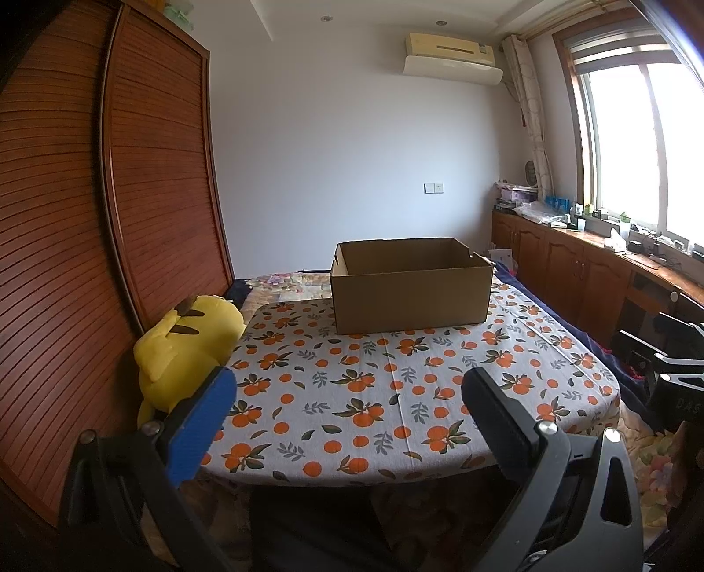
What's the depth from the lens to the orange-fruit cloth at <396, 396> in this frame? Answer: 35.8cm
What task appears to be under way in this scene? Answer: It isn't clear yet, but the gripper seems to be facing an open box, perhaps to start handling it.
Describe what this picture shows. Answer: Dark gripper jaws reach into view in a bedroom-like room with a cloth-covered table, an open cardboard box, a yellow plush toy, a wooden wardrobe and a bright window above a cluttered counter.
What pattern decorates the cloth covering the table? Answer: It has orange fruits and dark leaves printed on a pale background.
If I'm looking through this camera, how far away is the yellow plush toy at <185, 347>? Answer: 58.9cm
